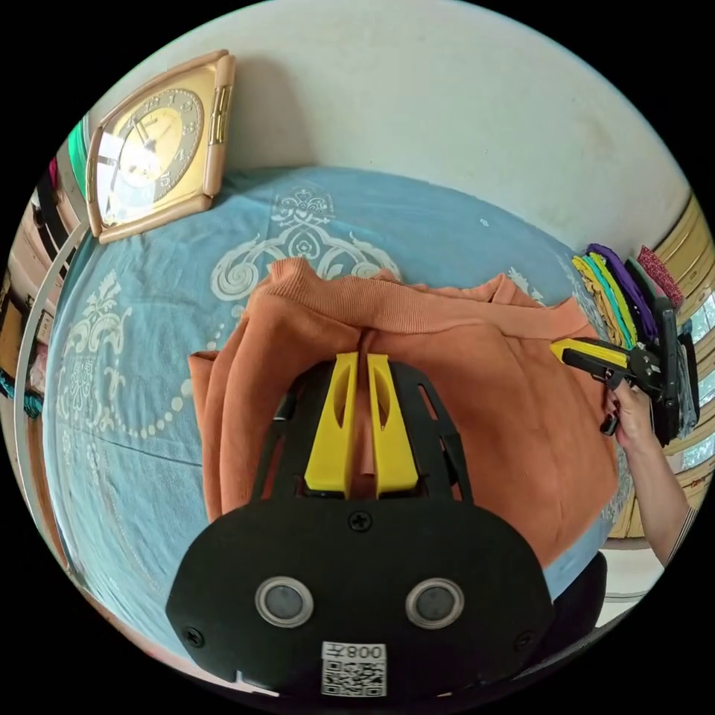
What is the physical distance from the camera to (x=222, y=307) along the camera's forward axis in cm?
24.8

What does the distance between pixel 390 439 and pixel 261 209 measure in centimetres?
45.1

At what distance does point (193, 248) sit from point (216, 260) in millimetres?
76

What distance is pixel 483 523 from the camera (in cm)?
4.4

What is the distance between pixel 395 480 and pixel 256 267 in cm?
32.6

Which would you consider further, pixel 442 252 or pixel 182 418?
pixel 442 252

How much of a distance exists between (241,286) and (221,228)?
167 mm

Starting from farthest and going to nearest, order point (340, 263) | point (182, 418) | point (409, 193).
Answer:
point (409, 193), point (340, 263), point (182, 418)

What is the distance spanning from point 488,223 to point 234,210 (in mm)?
605

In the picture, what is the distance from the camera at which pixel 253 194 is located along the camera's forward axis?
324 millimetres

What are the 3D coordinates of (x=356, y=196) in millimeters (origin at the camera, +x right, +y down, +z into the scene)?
(-10, -352, 357)

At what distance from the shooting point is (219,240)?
28.0cm

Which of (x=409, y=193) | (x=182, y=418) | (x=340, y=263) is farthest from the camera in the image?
(x=409, y=193)

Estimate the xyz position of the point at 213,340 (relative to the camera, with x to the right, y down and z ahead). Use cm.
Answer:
(-19.1, -3.1, 23.2)

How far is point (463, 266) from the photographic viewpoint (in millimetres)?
339

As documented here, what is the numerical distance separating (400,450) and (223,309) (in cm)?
28.9

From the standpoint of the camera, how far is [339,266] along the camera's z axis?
29.3 cm

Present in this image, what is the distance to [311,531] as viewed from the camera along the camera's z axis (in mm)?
45

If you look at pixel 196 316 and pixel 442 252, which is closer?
pixel 196 316

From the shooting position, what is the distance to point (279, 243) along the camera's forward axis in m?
0.291

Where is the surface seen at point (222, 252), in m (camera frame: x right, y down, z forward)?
(-0.230, -0.187, 0.274)

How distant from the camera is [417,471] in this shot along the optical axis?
0.219 ft

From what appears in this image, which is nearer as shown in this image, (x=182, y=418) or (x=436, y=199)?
(x=182, y=418)
